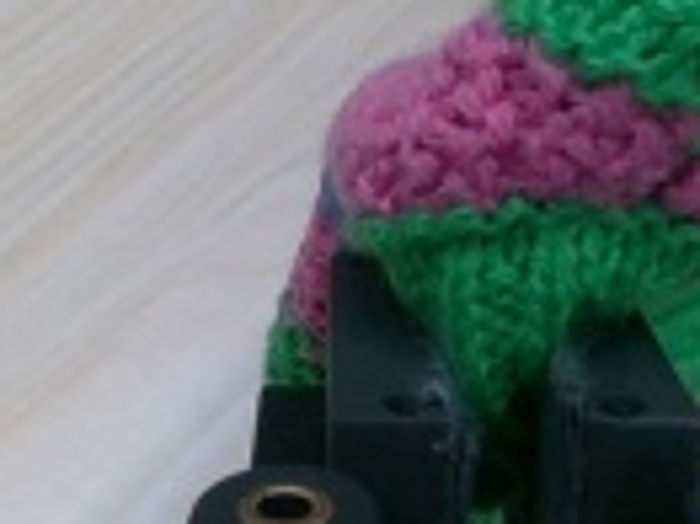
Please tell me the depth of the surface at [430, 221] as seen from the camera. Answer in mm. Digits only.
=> 94
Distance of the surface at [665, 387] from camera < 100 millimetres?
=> Yes.
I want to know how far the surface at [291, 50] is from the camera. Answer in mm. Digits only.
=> 271
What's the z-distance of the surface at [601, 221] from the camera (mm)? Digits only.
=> 92
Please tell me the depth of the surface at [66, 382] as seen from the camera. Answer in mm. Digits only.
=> 215
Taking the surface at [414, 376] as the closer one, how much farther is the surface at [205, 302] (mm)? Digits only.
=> 138
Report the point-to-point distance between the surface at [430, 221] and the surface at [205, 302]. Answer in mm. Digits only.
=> 136
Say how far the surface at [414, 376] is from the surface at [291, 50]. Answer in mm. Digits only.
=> 193
